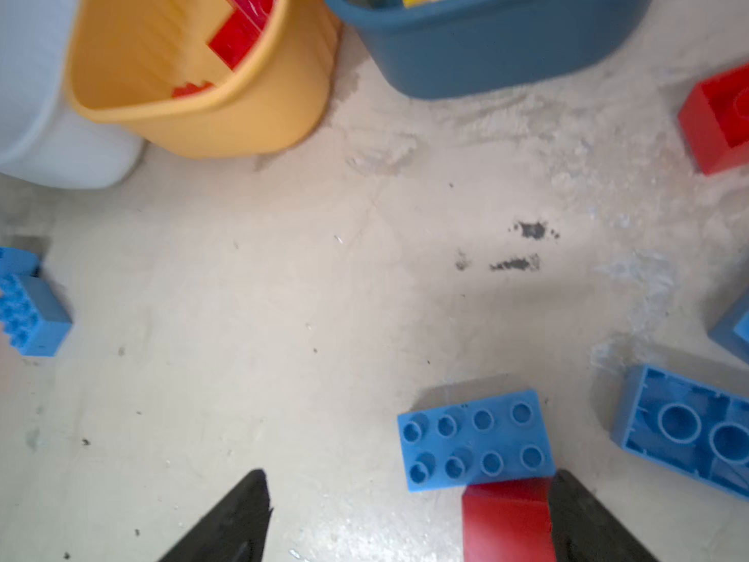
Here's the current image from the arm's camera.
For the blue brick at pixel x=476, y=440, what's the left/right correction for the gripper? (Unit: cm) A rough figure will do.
It's 3 cm right.

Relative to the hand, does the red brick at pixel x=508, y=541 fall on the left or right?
I'm going with right.

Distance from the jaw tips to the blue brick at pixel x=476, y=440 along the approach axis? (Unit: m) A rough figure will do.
Something like 0.05 m.

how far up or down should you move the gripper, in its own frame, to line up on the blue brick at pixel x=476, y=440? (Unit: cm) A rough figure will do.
Shift 3 cm down.

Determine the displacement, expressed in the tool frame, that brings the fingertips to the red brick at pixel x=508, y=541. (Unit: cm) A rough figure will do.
Shift 4 cm right, 4 cm down and 1 cm forward.

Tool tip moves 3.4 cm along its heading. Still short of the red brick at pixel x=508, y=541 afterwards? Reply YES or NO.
NO

